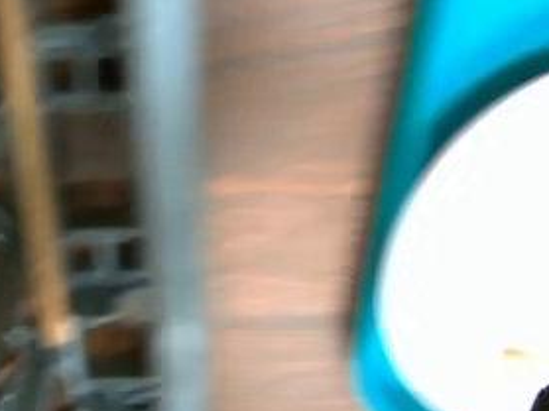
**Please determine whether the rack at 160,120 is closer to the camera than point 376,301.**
yes

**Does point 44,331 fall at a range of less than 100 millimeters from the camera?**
no

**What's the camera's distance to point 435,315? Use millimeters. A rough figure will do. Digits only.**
289

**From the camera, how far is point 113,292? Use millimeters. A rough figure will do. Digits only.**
249

